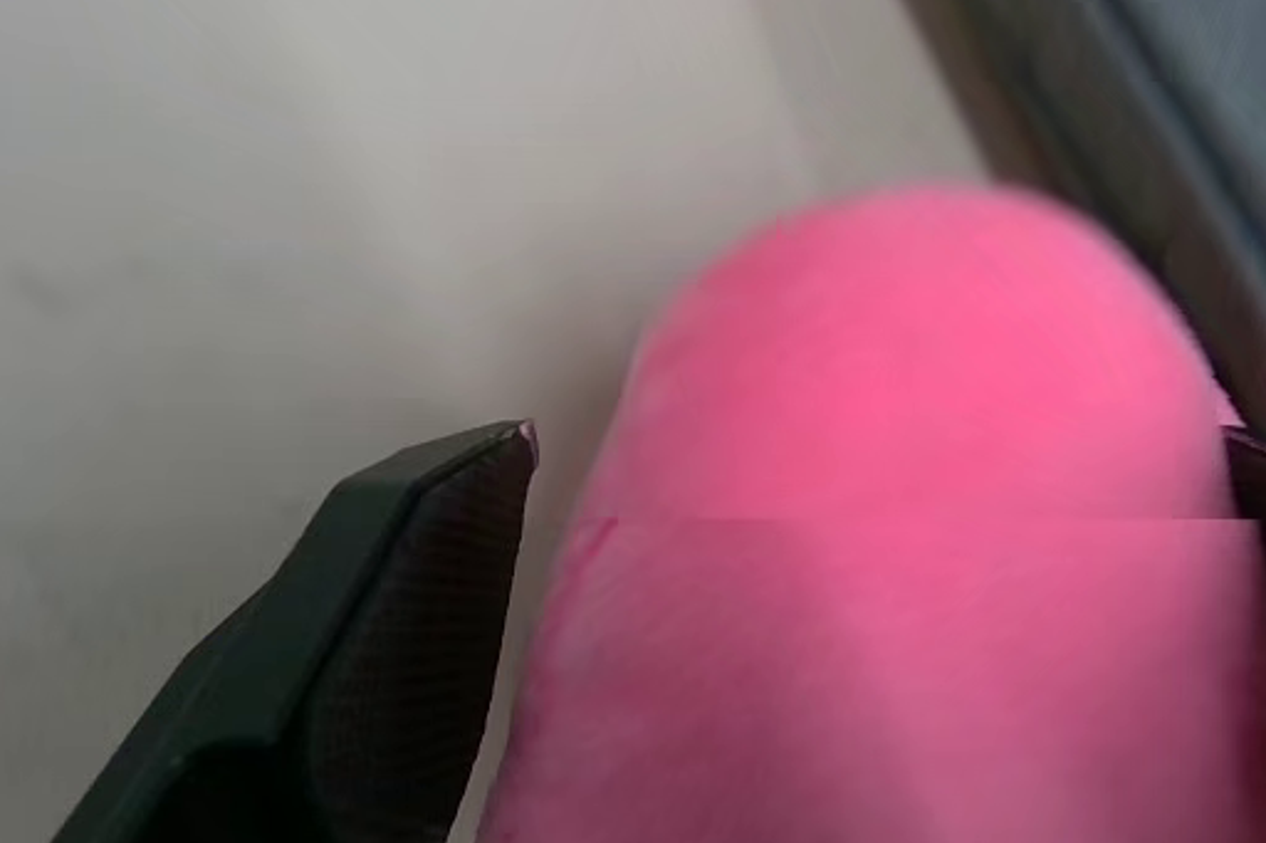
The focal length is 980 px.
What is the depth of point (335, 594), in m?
0.07
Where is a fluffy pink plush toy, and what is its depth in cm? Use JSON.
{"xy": [906, 666], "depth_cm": 6.5}
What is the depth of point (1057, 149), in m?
0.15
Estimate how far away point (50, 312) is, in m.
0.10
